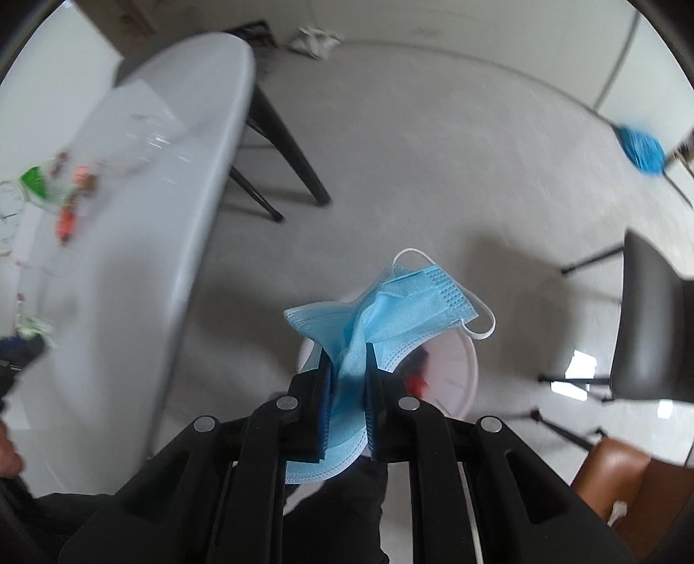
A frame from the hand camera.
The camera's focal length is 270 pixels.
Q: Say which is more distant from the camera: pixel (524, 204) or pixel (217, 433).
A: pixel (524, 204)
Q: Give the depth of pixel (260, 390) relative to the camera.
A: 902 millimetres
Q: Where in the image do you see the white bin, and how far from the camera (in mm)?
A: (460, 373), 363 millimetres
